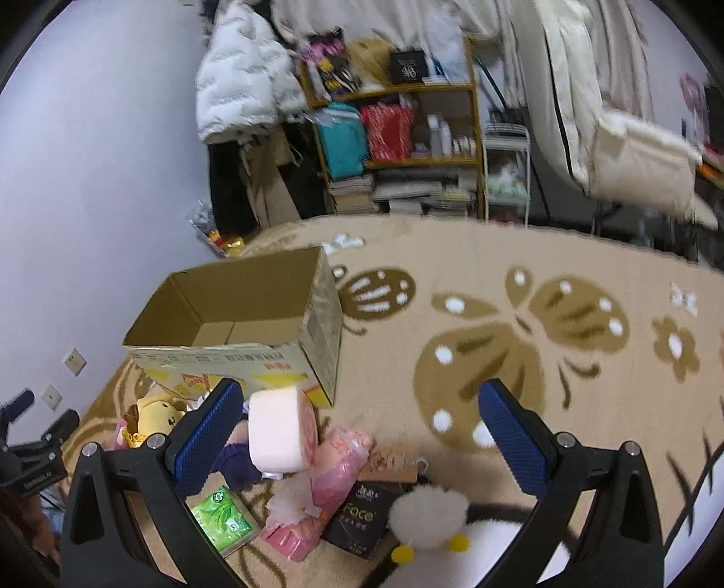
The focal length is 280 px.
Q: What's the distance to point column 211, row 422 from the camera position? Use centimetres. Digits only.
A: 7.6
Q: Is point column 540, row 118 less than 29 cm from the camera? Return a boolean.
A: false
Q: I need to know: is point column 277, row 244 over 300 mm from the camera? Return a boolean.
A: true
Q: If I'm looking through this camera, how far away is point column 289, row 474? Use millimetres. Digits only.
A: 216
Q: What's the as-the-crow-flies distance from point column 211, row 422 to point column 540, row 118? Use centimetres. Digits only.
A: 105.8
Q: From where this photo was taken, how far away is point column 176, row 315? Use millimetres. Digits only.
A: 349
